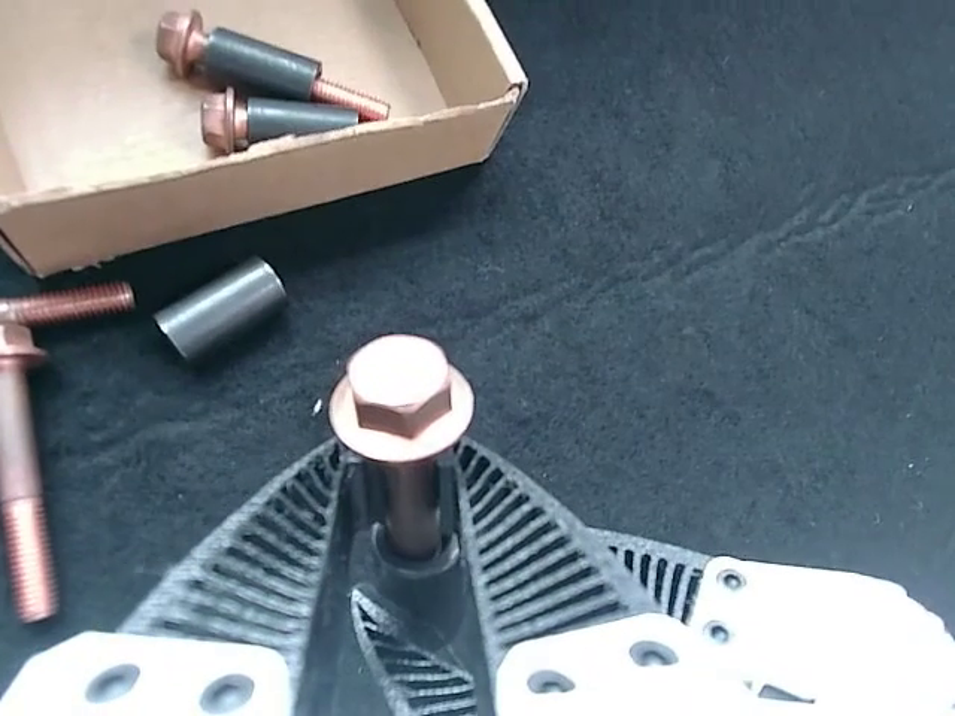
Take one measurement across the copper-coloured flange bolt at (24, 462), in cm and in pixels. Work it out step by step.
Real size ≈ 7.7 cm
Edge pixels: (18, 326), (32, 621)
Size in the image = √((32 - 18)² + (621 - 326)²) = 295 px
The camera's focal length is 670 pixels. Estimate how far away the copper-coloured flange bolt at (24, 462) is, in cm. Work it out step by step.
Distance = focal length × real size / size in the image = 670 × 7.7 / 295 = 17.5 cm
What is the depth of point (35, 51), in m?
0.218
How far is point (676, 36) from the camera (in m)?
0.310
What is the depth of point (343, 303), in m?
0.221
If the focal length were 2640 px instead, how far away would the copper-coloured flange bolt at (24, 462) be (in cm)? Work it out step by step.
Distance = focal length × real size / size in the image = 2640 × 7.7 / 295 = 68.9 cm
